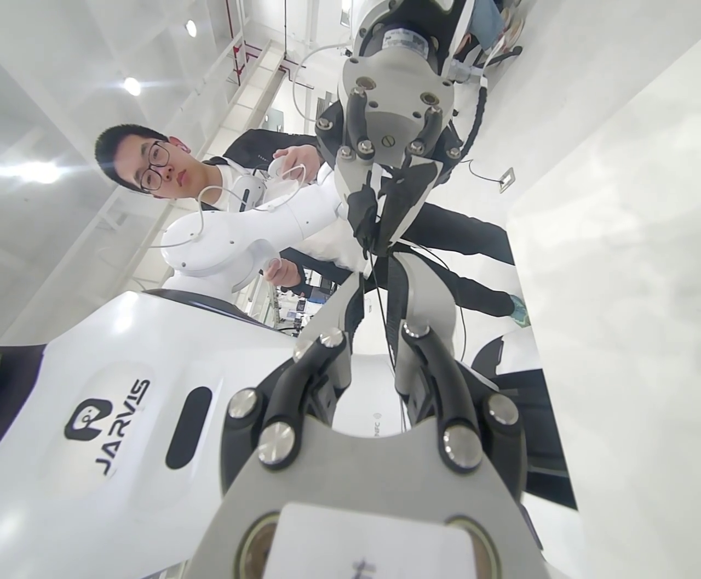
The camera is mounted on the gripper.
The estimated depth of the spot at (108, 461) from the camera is 0.21 meters.
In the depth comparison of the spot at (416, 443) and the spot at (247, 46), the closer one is the spot at (416, 443).
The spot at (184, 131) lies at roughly 4.36 meters from the camera.
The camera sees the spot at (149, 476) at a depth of 0.22 meters.
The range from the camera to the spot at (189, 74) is 4.28 meters.
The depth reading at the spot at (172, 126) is 4.13 meters.
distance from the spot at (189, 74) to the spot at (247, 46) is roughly 1.76 meters
